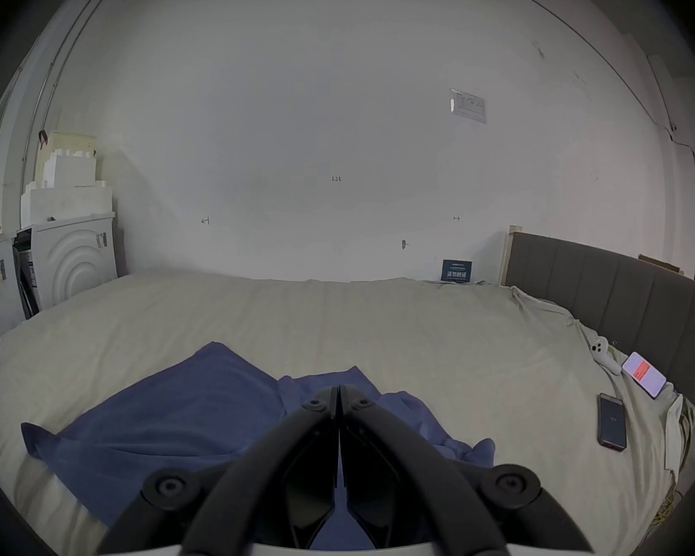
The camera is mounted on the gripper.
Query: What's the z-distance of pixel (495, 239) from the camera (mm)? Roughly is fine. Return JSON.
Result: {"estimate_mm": 1132}
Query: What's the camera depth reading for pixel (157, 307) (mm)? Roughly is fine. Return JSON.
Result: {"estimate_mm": 587}
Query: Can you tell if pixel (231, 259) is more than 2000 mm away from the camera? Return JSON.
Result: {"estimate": false}
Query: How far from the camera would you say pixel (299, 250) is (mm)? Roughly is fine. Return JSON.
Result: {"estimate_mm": 1083}
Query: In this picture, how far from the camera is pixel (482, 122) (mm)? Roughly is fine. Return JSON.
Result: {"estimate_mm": 969}
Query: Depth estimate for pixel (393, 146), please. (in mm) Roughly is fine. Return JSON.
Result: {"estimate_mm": 993}
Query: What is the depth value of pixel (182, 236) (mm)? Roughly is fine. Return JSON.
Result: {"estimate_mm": 1021}
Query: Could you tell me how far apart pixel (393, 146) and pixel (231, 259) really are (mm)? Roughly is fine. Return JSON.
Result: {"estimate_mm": 935}
